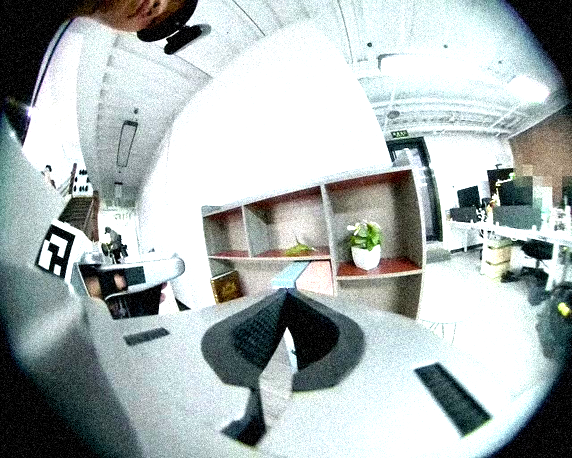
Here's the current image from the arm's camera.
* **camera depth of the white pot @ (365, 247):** 36 cm
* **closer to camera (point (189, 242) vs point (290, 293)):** point (290, 293)
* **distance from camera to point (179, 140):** 111 cm
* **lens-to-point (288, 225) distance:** 58 cm
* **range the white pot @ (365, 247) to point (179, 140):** 191 cm
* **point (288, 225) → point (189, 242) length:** 97 cm
